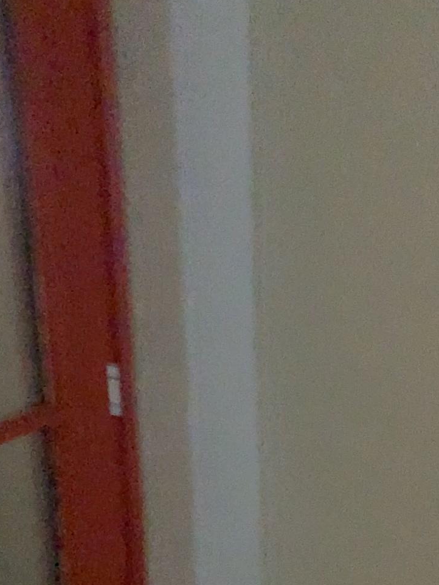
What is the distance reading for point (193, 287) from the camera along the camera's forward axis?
1.70 m

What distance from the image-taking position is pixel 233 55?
1771 mm

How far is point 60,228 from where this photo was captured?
147 cm

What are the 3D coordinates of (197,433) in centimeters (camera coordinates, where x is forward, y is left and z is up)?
(175, 4, -26)

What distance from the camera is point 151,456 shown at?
166 centimetres

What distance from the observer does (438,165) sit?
64.8 inches

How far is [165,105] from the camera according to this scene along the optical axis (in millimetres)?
1570

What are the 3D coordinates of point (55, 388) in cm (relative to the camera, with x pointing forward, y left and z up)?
(151, 26, -15)

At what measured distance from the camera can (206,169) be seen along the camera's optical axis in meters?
1.73

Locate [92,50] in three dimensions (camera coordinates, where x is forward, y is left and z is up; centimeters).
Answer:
(156, 20, 38)

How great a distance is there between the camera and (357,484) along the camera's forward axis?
1.82 metres

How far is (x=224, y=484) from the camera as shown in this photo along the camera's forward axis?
5.96 feet
